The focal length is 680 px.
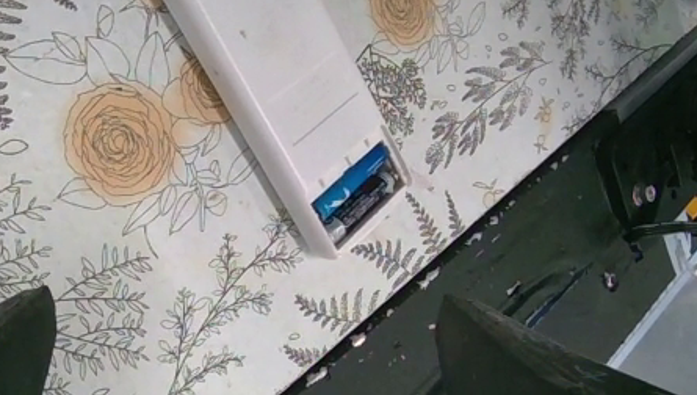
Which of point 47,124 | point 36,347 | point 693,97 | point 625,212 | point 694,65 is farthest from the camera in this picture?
point 694,65

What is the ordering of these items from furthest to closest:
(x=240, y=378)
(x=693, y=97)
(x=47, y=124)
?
(x=693, y=97)
(x=240, y=378)
(x=47, y=124)

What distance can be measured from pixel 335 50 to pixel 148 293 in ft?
0.37

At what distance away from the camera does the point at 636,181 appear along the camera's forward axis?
40.6cm

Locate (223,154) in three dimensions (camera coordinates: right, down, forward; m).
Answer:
(-0.046, -0.016, 0.245)

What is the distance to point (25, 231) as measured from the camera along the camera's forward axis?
0.20 metres

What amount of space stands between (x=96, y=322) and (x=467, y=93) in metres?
0.20

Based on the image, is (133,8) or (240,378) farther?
(240,378)

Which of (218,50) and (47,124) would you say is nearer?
(47,124)

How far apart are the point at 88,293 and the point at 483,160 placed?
20.3 centimetres

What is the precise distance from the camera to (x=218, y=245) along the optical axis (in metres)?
0.24

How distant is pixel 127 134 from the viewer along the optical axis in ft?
0.72

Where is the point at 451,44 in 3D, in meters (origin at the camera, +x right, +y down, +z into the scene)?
(0.047, -0.071, 0.326)

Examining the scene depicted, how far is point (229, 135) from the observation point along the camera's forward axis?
246 millimetres

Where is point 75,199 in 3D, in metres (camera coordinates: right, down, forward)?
(-0.088, 0.001, 0.208)

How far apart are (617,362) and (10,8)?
366 mm

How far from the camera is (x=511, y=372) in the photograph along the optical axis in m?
0.11

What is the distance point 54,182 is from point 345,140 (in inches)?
4.28

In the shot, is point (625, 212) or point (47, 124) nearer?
point (47, 124)

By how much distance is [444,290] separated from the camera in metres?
0.32

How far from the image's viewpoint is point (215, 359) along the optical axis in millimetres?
239

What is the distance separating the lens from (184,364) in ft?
0.76

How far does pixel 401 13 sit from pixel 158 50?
0.12 m
